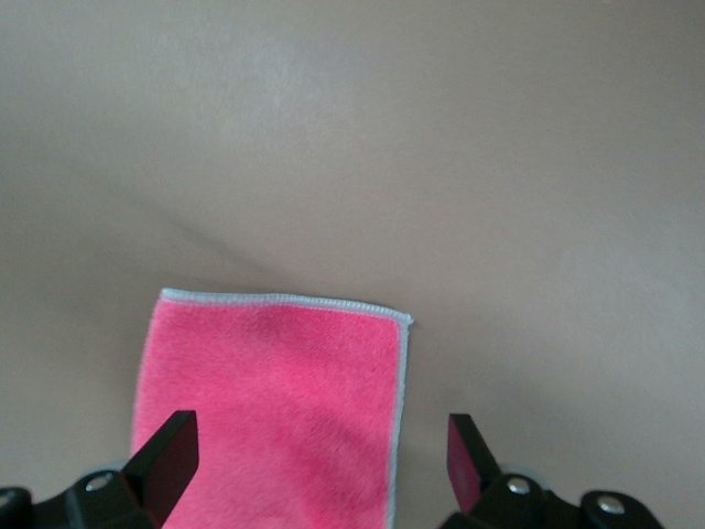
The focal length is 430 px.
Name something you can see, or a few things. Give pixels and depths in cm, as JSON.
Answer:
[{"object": "towel", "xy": [275, 407], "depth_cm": 22.9}]

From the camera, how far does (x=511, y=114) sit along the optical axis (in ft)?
0.711

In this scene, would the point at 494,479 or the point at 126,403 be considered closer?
the point at 494,479

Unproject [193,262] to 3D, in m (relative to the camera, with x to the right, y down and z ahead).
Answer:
(-0.087, -0.002, 0.229)

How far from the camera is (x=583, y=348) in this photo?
9.01 inches

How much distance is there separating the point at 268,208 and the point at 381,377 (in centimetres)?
10.8

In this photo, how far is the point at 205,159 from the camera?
0.731ft

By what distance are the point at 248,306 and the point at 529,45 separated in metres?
0.194

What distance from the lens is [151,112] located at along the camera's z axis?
8.69 inches

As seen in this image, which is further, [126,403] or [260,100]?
[126,403]

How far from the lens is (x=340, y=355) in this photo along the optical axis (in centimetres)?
22.7

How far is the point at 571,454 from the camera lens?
0.235 m

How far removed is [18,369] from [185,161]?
153 millimetres

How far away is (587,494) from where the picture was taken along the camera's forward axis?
10.0 centimetres

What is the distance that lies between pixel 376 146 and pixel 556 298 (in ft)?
0.410

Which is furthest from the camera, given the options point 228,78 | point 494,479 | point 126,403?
point 126,403

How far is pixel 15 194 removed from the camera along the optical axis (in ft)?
0.745

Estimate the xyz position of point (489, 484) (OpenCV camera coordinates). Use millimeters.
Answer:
(35, 57, 111)
